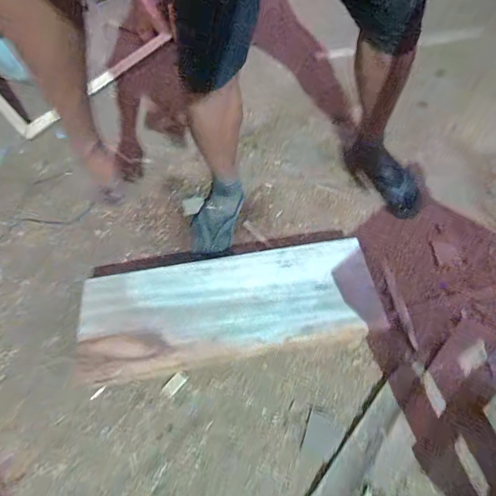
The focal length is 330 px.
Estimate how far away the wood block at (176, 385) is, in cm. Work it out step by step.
Opposite edges: (184, 374), (164, 395)
Physical span ~ 6.4 cm
Span in the image = sqrt((184 - 164)**2 + (395 - 374)**2) = 29 px
Depth = focal length * physical span / span in the image = 330 * 6.4 / 29 = 72.8 cm
